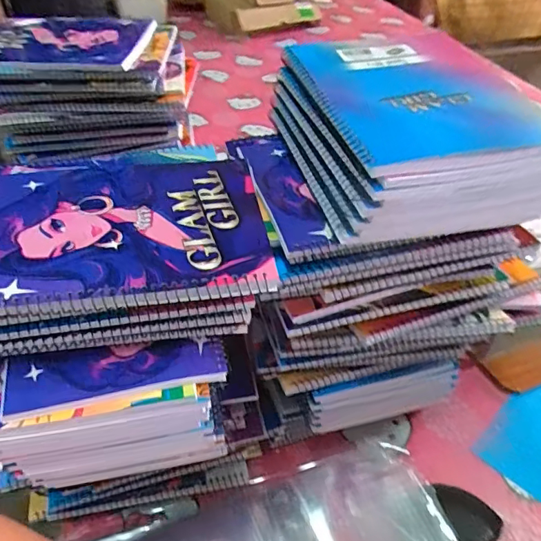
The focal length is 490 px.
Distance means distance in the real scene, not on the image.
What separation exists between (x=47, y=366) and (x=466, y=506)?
41.2cm

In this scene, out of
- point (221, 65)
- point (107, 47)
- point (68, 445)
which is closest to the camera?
point (68, 445)

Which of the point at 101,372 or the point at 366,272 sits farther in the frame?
the point at 366,272

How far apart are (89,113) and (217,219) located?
0.33 m

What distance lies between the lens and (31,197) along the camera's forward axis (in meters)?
0.37

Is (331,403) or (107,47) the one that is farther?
(107,47)

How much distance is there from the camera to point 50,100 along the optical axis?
58.2cm

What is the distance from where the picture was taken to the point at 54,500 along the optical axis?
1.477 feet

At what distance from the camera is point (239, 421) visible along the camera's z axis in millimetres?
496

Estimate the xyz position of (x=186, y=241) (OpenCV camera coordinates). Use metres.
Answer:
(-0.057, -0.018, 0.336)

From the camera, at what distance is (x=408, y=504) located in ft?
1.53

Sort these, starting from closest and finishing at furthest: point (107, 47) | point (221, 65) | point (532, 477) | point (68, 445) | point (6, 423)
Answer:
point (6, 423) → point (68, 445) → point (532, 477) → point (107, 47) → point (221, 65)

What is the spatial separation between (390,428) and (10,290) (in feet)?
1.45

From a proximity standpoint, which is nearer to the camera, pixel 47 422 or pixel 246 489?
pixel 47 422

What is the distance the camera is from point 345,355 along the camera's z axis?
0.44 m

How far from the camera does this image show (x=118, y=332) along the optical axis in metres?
0.33

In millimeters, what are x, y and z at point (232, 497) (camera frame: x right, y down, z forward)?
(-39, 237, 491)

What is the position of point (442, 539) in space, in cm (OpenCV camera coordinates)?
(16.1, 25.3, 44.3)

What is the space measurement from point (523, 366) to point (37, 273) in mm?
574

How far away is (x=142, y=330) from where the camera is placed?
0.33m

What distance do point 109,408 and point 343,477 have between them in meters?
0.29

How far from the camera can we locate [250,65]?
1366mm

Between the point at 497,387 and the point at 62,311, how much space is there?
51.9 cm
